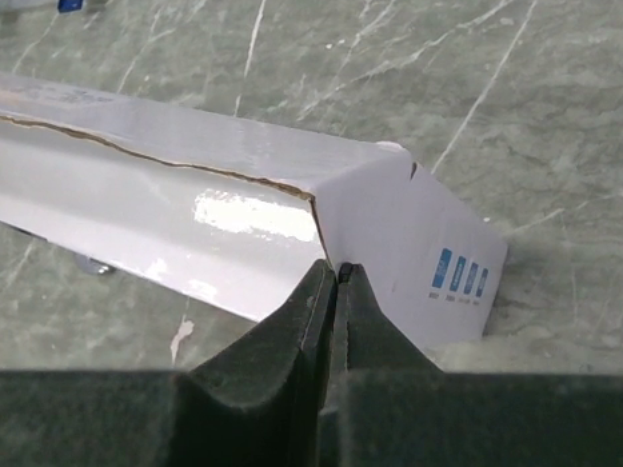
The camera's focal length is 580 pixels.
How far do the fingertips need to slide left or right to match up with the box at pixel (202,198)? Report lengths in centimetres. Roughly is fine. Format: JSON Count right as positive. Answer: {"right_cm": -5}
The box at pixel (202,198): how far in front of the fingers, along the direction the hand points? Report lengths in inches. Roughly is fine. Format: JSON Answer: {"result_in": 2}
